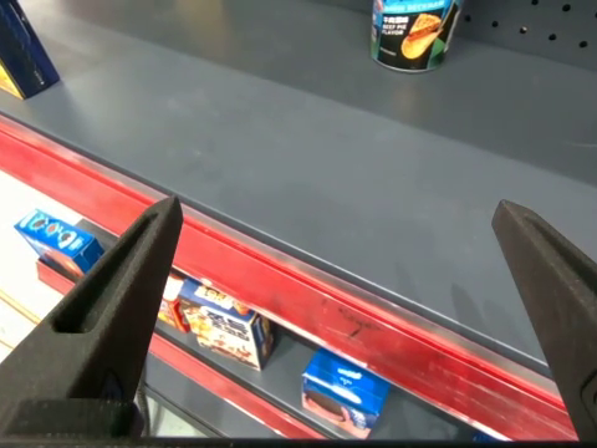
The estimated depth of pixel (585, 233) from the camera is 10.3 inches.
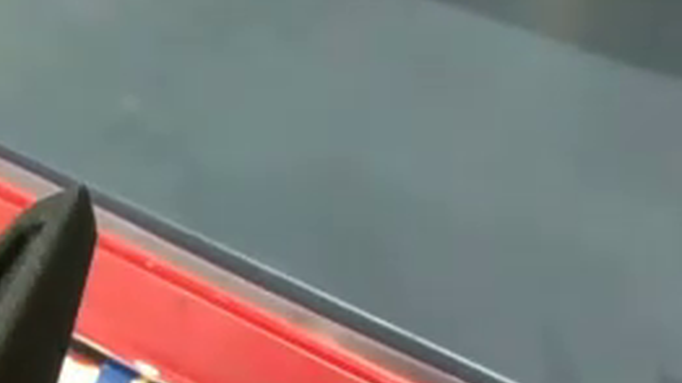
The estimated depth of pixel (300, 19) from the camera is 13.4 inches.
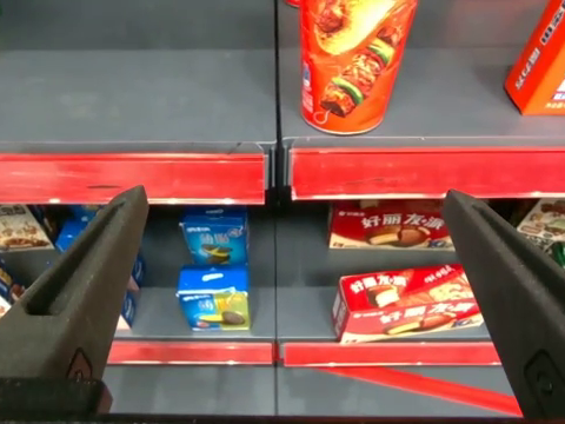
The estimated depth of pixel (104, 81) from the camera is 13.2 inches.
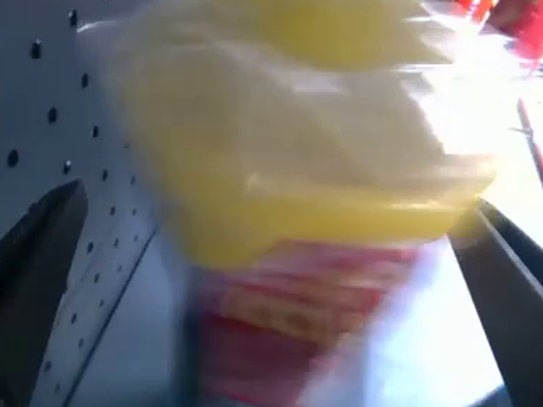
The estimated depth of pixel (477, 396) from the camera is 10.4 inches.
